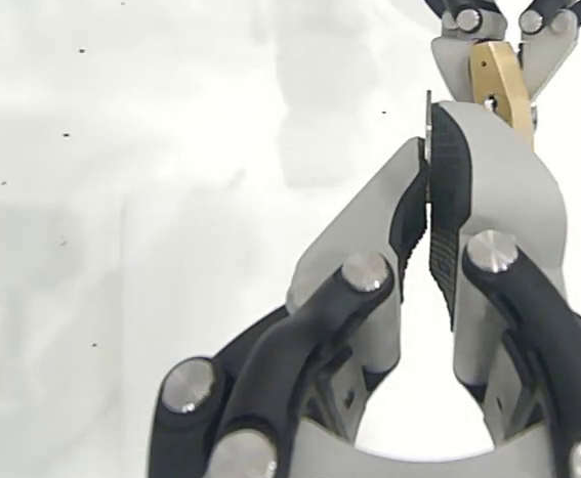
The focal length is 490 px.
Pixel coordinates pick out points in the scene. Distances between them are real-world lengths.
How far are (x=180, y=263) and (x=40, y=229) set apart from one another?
69 millimetres

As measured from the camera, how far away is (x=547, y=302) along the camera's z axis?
0.252ft

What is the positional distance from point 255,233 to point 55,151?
110mm

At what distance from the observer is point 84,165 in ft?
0.891

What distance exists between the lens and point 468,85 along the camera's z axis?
0.543 ft

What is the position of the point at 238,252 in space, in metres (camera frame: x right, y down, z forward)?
(-0.027, 0.007, 0.294)

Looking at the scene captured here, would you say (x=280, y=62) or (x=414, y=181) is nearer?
(x=414, y=181)

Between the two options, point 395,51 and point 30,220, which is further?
point 395,51

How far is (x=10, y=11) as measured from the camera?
0.256 m

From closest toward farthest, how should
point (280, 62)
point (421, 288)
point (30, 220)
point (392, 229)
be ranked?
point (392, 229) < point (30, 220) < point (280, 62) < point (421, 288)

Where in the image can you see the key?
(440, 120)

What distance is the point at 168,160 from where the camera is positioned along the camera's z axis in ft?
0.926

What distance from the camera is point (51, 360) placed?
27.5 centimetres

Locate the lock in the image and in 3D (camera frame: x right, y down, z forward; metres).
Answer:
[505,82], at (0.073, -0.052, 0.151)

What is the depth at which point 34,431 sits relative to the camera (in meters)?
0.276

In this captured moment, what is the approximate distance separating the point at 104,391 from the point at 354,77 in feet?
0.729

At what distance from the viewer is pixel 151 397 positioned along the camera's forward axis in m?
0.288

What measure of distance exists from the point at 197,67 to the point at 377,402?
231 millimetres

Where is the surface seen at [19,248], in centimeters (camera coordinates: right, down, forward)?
(-12.8, 0.3, 26.8)
